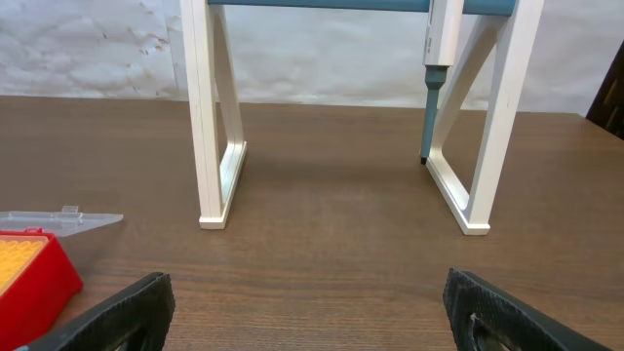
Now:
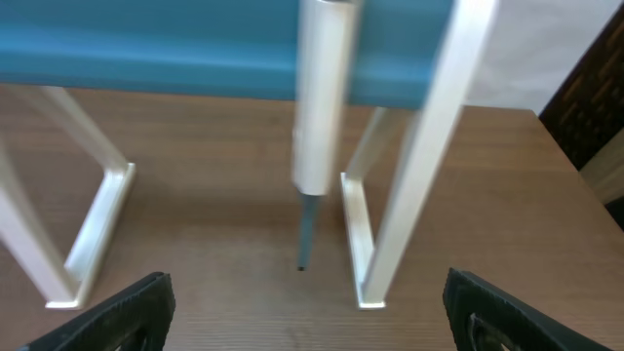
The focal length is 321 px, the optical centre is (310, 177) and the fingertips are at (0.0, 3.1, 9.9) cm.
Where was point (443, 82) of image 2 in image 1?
out of view
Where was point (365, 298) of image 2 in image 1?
[470, 220]
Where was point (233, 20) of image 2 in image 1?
out of view
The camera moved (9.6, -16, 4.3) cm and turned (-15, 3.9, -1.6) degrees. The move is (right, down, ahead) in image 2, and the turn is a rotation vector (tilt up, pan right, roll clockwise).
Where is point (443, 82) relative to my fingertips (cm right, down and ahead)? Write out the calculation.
Match in image 1: out of view, so can't triangulate
Estimated depth: about 17.9 cm
Right of the camera = (x - centre x) * depth / focal length = (443 - 310) * 17.9 / 321 = 7.4 cm
Down from the camera = (y - centre y) * depth / focal length = (82 - 177) * 17.9 / 321 = -5.3 cm
Offset = (right, down, depth) - fingertips = (7.4, -5.3, 17.9) - (0.0, 3.1, 9.9) = (7.4, -8.4, 8.0) cm
Would the fingertips close on that exact spot? no
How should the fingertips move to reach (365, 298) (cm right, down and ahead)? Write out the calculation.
Match in image 1: (470, 220)
Lens distortion: small
Without the rotation = (470, 220) rotated by (15, -3.9, 1.6) degrees = (443, 139)
Shift in y = 139 - 298 = -159 px
Pixels from centre = 139 - 177 = -38 px
Depth = (focal length * move down - pixels from centre * move ahead) / shift = (321 * (-16) - (-38) * 4.3) / (-159) = (-5136 - (-163.4)) / (-159) = -4972.6 / (-159) = 31.3 cm
Right of the camera = (x - centre x) * depth / focal length = (365 - 310) * 31.3 / 321 = 5.4 cm
Down from the camera = (y - centre y) * depth / focal length = (298 - 177) * 31.3 / 321 = 11.8 cm
Offset = (right, down, depth) - fingertips = (5.4, 11.8, 31.3) - (0.0, 3.1, 9.9) = (5.4, 8.7, 21.4) cm
Would the fingertips close on that exact spot? no
